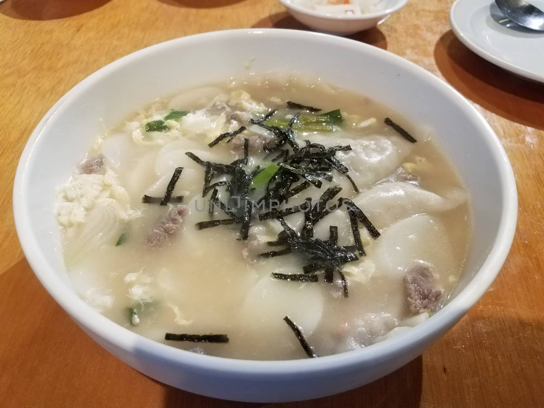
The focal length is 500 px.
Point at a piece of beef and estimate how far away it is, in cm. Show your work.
Position in the image: (421, 289)
Opposite edges: (416, 263), (426, 311)
Size in pixels = sqrt((426 - 416)**2 + (311 - 263)**2) = 49 px
True size ~ 2.0 cm
Distance from the camera = focal length * true size / size in pixels = 500 * 2.0 / 49 = 20.4 cm
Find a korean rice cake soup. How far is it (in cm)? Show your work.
Position in the image: (264, 220)
Opposite edges: (58, 220), (470, 223)
Size in pixels = sqrt((470 - 58)**2 + (223 - 220)**2) = 412 px
True size ~ 18.6 cm
Distance from the camera = focal length * true size / size in pixels = 500 * 18.6 / 412 = 22.6 cm
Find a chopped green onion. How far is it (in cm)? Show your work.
Position in the image: (301, 125)
Opposite edges: (264, 122), (332, 129)
Size in pixels = sqrt((332 - 264)**2 + (129 - 122)**2) = 68 px
True size ~ 3.8 cm
Distance from the camera = focal length * true size / size in pixels = 500 * 3.8 / 68 = 27.9 cm
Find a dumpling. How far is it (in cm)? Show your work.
Position in the image: (391, 206)
Opposite edges: (314, 227), (464, 191)
Size in pixels = sqrt((464 - 314)**2 + (227 - 191)**2) = 154 px
True size ~ 7.2 cm
Distance from the camera = focal length * true size / size in pixels = 500 * 7.2 / 154 = 23.4 cm
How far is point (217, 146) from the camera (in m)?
0.268
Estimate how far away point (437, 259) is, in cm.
21.4
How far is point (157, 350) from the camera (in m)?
0.152
